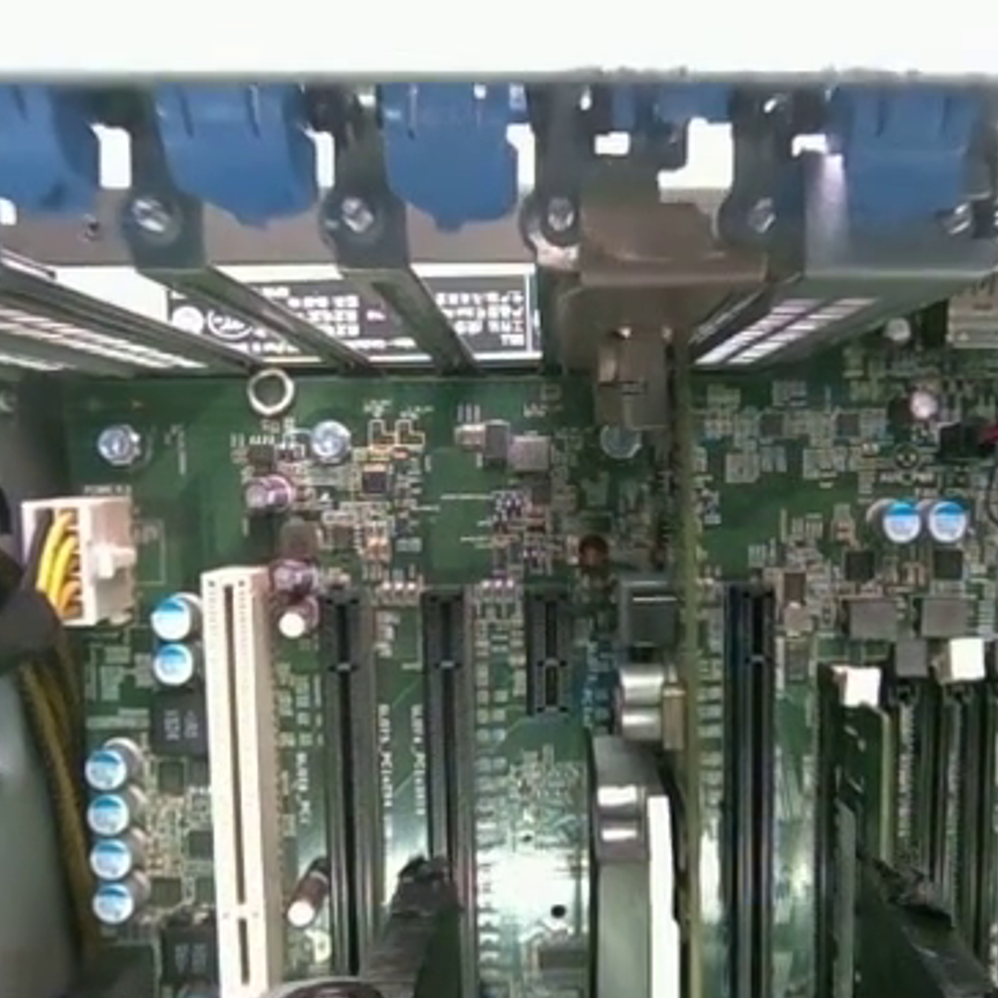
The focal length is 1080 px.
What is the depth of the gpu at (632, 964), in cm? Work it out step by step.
True size: about 1.2 cm
Opposite edges: (596, 965), (678, 964)
Size in the image = sqrt((678 - 596)^2 + (965 - 964)^2) = 82 px
Distance = focal length * true size / size in the image = 1080 * 1.2 / 82 = 15.8 cm
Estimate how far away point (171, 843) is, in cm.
22.1
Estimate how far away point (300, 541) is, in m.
0.217
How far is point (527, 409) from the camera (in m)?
0.218
